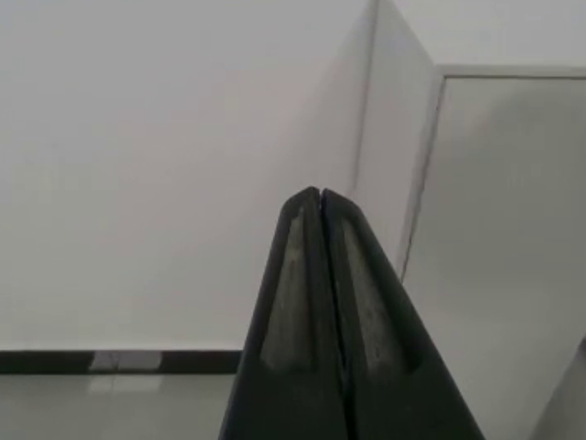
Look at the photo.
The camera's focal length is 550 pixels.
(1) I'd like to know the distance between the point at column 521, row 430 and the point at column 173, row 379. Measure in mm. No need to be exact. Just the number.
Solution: 592
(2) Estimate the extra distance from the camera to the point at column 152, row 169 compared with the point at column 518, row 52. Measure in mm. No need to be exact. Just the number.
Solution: 289
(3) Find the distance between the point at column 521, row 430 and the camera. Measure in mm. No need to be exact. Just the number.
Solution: 750
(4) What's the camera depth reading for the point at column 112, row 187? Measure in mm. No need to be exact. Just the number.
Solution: 757
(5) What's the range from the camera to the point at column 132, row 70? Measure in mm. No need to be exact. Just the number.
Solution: 659
